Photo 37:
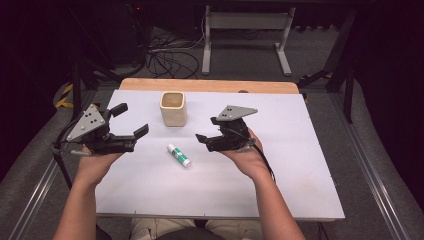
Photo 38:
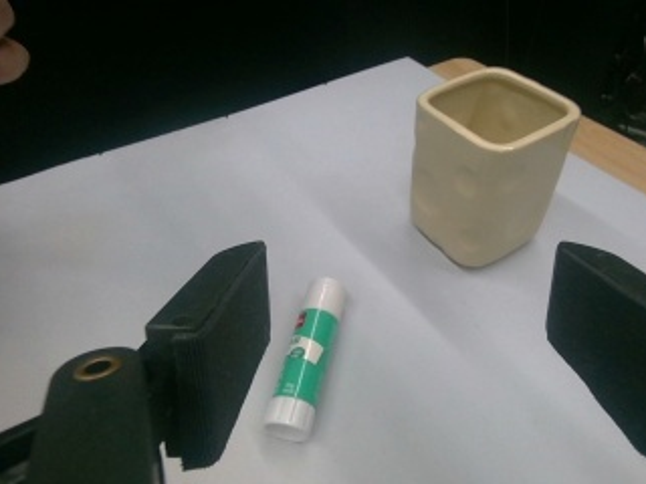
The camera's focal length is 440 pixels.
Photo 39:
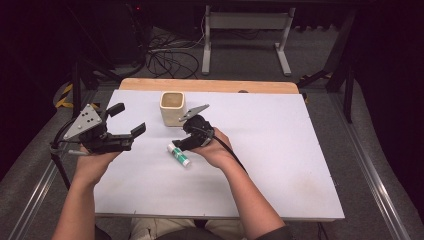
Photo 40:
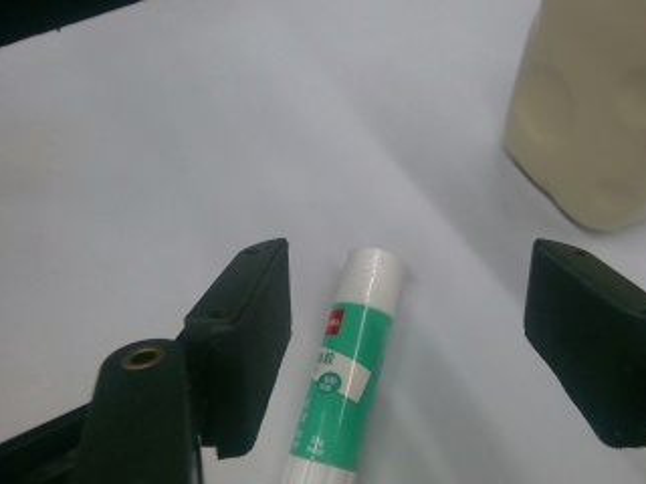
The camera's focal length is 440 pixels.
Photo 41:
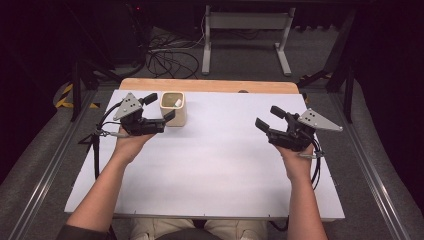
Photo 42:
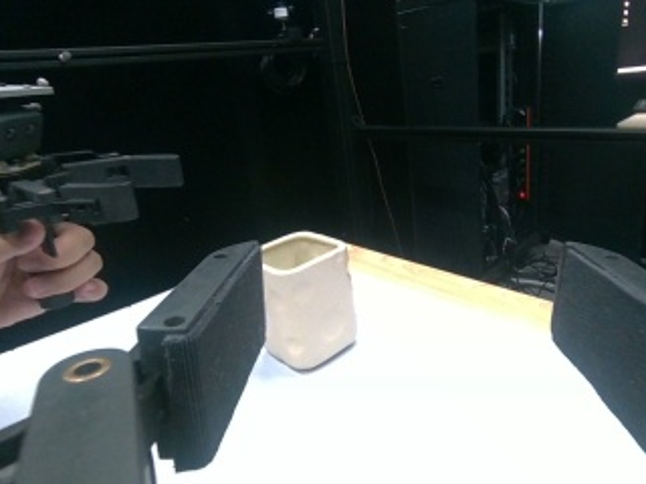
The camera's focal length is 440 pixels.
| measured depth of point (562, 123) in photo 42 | 186 cm |
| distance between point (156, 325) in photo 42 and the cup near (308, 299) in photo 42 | 32 cm |
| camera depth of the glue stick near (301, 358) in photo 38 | 25 cm |
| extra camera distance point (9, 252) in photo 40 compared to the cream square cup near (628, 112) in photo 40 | 10 cm |
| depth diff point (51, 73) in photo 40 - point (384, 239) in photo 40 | 10 cm |
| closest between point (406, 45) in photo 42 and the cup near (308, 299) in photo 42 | The cup near (308, 299) in photo 42 |
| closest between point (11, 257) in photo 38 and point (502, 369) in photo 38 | Point (502, 369) in photo 38 |
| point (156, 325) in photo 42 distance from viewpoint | 7 cm |
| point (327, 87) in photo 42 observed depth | 157 cm |
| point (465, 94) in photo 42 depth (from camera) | 154 cm |
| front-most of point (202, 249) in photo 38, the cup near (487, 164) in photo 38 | The cup near (487, 164) in photo 38 |
